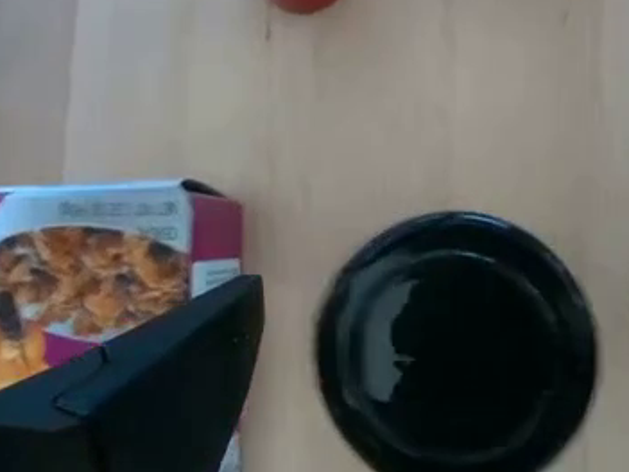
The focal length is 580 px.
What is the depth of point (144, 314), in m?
0.160
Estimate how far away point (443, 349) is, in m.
0.088
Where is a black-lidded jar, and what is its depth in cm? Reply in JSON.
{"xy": [456, 347], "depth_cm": 8.8}
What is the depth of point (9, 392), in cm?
6.3
